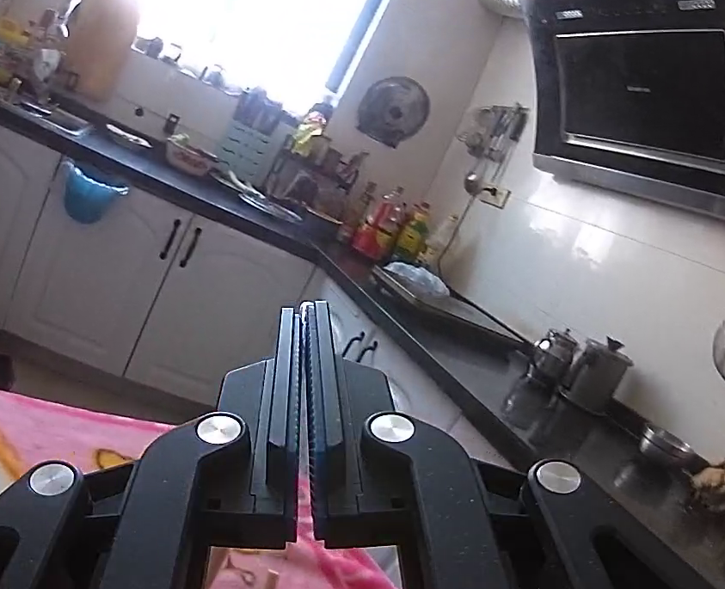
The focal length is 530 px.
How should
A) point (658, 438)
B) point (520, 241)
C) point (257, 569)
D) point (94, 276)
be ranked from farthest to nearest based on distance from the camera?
1. point (520, 241)
2. point (94, 276)
3. point (658, 438)
4. point (257, 569)

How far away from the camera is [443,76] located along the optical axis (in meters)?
2.138

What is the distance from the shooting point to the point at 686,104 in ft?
3.492

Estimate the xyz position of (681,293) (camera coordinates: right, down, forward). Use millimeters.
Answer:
(806, 32, 1167)

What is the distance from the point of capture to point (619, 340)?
129.6 cm

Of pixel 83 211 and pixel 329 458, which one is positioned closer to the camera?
pixel 329 458

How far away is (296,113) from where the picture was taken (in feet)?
6.526

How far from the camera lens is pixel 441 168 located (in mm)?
2237

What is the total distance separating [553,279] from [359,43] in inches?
49.73

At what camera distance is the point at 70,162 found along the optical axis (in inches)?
47.39

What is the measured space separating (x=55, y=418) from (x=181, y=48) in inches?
65.57

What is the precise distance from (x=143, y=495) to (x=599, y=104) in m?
1.578

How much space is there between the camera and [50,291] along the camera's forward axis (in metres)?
1.347

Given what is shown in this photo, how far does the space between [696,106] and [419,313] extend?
2.834 feet

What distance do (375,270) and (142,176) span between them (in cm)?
69.7

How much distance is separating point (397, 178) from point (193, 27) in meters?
1.041

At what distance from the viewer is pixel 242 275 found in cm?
154.5

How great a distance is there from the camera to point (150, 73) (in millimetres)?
1731

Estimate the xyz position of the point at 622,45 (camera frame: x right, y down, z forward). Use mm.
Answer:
(718, -621, 1181)

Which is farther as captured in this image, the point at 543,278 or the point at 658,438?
the point at 543,278

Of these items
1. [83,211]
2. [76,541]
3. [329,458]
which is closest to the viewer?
[76,541]

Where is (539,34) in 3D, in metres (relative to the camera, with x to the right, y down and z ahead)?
(0.587, -0.789, 1.470)
